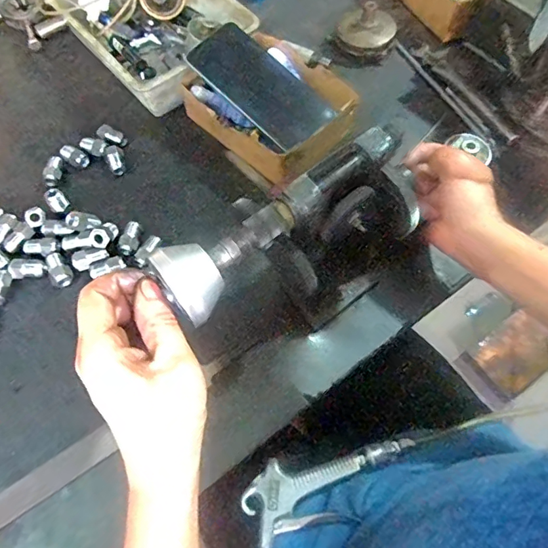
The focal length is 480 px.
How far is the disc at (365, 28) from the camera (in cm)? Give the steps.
Opposite edges: (385, 11), (349, 53)
Real span: about 7.0 cm
Apparent span = sqrt((385 - 349)^2 + (53 - 11)^2) = 55 px
Depth = focal length * real span / apparent span = 480 * 7.0 / 55 = 61.1 cm
